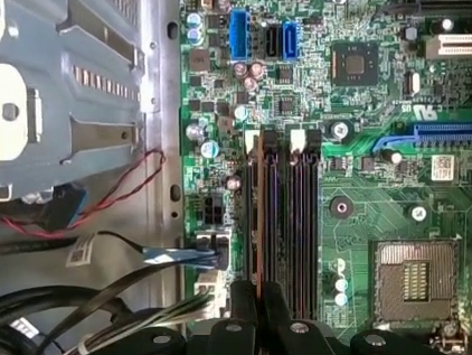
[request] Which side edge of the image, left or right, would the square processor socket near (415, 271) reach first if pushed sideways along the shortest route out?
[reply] Right.
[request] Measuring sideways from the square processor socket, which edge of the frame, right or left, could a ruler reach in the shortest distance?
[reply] Right.
